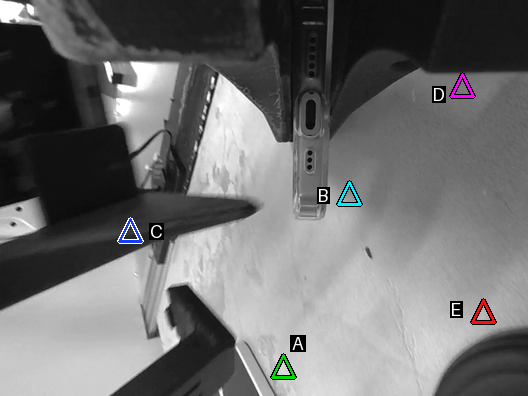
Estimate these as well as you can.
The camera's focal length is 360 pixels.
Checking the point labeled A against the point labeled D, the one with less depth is the point labeled D.
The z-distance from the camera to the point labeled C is 13.5 centimeters.
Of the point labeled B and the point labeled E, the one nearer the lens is the point labeled E.
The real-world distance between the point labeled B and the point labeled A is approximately 15.7 centimeters.
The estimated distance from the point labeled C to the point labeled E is 14.7 centimeters.
